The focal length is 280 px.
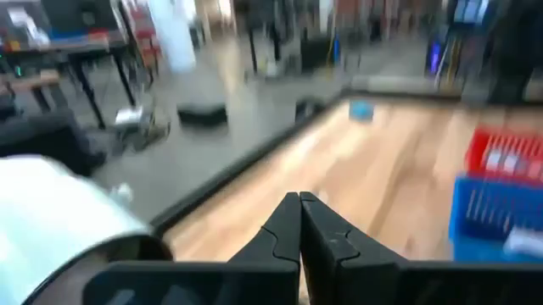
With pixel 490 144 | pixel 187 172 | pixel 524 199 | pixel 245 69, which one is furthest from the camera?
pixel 245 69

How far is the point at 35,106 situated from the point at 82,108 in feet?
1.947

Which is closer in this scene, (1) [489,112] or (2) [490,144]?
(2) [490,144]

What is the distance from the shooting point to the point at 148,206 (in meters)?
1.849

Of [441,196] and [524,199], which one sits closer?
[524,199]

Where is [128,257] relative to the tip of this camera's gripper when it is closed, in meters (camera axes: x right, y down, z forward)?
(-0.109, 0.051, 0.075)

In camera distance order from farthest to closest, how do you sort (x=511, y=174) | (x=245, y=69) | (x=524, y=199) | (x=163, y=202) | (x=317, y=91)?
(x=245, y=69) → (x=317, y=91) → (x=163, y=202) → (x=511, y=174) → (x=524, y=199)

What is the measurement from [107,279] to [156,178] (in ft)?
7.660

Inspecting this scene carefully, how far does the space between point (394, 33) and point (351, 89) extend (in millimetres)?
4773

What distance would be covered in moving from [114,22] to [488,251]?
3.393m

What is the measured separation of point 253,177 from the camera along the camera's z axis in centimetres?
47.7

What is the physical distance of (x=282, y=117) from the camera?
9.810 feet

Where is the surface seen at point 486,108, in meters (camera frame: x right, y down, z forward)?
(0.472, -0.104, 0.603)

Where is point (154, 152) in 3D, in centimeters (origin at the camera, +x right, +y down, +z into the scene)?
(-113.5, -2.0, 261.1)

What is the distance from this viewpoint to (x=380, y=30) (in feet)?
15.560

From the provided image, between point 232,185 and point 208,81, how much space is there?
14.861 feet

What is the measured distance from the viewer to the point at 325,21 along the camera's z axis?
469.7 centimetres

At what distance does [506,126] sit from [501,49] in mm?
153

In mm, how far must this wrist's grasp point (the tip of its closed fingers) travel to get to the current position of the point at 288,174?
360

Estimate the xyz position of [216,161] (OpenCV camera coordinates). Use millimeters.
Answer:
(-476, 53, 2293)

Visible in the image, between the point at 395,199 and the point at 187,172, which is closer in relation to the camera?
the point at 395,199

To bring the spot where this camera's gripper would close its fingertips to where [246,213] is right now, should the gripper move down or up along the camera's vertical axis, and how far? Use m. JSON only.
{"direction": "down", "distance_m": 0.064}

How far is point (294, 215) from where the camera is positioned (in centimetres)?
8.2

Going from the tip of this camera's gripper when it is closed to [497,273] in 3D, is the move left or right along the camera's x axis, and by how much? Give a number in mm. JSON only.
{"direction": "right", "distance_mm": 19}

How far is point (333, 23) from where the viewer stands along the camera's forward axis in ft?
15.436

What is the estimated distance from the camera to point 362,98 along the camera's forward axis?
0.761 m

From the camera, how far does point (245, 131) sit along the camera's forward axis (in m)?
2.765
